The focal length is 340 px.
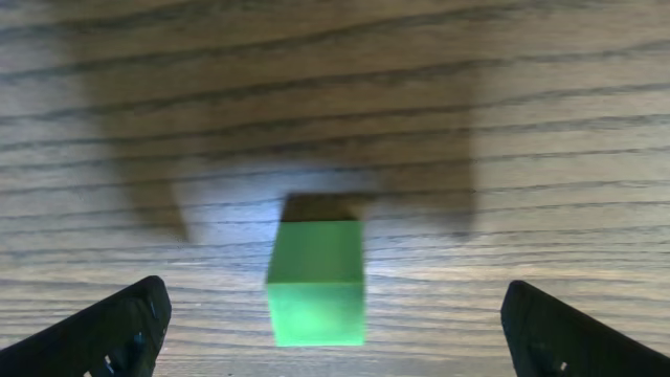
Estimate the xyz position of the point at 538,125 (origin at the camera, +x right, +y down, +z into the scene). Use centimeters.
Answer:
(5.6, -1.8, 9.3)

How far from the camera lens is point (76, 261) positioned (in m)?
0.12

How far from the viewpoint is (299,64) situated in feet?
0.28

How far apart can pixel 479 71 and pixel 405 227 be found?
0.165 ft

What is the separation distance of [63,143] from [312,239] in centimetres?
7.6

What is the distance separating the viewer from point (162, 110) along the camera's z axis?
91mm

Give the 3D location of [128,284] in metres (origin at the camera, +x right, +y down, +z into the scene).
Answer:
(-0.075, 0.034, 0.124)

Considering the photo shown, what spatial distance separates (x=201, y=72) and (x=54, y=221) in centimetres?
7.3

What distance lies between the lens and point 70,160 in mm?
99

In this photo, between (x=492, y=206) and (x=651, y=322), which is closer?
(x=492, y=206)

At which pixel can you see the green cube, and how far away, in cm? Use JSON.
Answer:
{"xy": [317, 283], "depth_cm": 8.7}

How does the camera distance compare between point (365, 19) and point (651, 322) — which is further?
point (651, 322)

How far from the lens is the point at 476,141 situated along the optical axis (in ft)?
0.31

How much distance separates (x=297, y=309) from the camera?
91 millimetres

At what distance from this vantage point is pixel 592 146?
9.6 centimetres

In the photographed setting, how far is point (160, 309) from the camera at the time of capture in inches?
3.62

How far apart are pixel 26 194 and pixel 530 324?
14.7cm

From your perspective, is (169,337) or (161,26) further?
(169,337)
